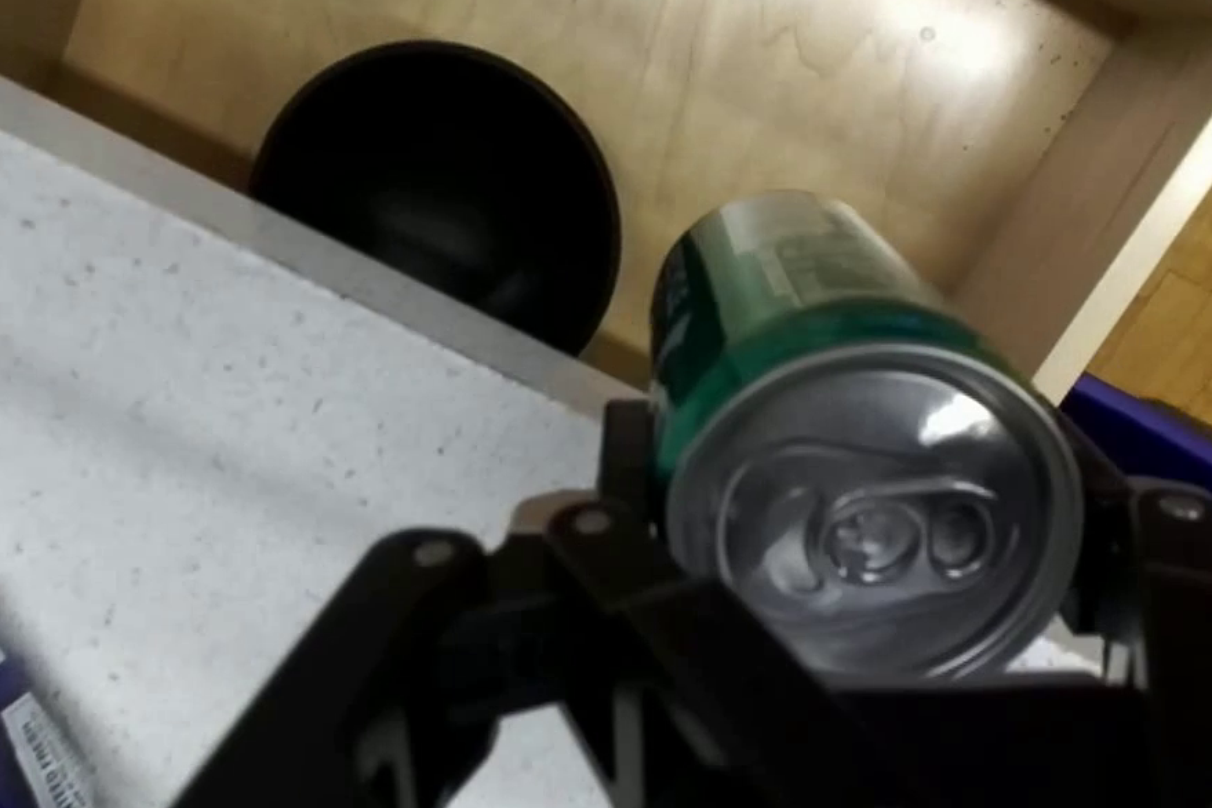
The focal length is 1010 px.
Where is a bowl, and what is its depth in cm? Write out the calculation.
Location: (439, 185)
Edge pixels: (300, 90), (621, 249)
Size in pixels = √((621 - 300)² + (249 - 90)²) = 358 px
Real size ≈ 11.3 cm
Distance = focal length · real size / size in pixels = 1010 · 11.3 / 358 = 31.9 cm
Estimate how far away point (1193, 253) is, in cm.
109.4
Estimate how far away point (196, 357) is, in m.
0.249
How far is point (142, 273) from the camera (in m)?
0.242
